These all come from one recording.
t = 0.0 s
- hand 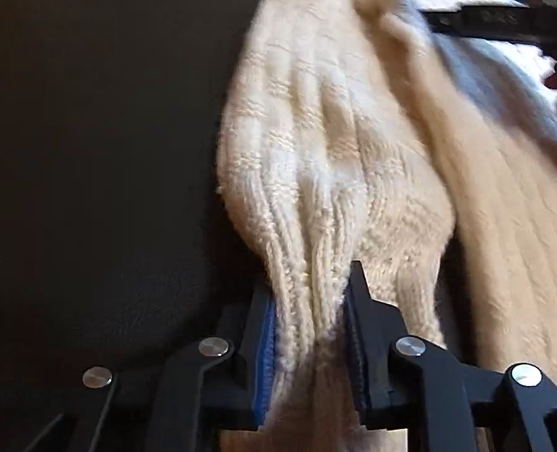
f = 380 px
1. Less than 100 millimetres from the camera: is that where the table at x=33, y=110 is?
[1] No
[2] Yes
[1]
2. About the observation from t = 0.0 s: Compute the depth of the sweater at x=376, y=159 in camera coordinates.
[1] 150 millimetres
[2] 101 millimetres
[1]
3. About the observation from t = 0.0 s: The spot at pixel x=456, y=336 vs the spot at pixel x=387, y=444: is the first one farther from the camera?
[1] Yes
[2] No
[1]
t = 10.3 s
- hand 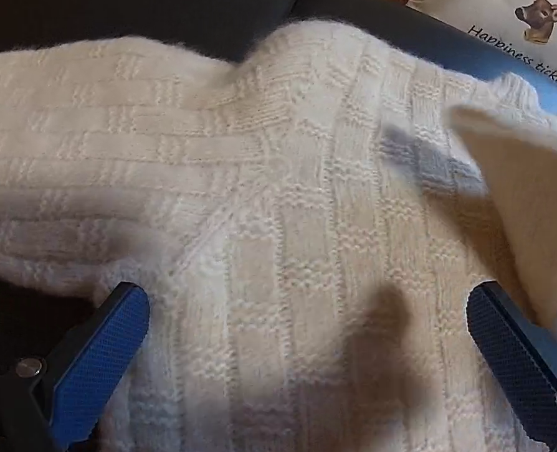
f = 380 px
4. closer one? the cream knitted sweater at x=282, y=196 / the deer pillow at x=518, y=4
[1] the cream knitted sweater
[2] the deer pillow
[1]
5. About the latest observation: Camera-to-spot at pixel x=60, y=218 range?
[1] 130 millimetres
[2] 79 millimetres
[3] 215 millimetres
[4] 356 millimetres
[1]
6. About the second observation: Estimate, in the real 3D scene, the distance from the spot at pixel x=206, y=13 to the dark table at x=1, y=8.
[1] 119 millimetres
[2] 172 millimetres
[2]
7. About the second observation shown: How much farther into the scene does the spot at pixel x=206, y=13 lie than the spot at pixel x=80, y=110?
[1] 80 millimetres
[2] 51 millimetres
[1]
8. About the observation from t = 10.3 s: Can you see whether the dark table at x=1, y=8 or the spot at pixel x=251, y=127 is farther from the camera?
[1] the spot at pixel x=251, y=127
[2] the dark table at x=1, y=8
[2]
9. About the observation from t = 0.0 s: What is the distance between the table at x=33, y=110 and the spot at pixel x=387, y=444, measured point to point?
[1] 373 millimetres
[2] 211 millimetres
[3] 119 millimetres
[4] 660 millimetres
[2]
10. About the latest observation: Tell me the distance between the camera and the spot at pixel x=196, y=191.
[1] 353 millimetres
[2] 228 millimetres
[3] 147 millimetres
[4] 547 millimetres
[3]
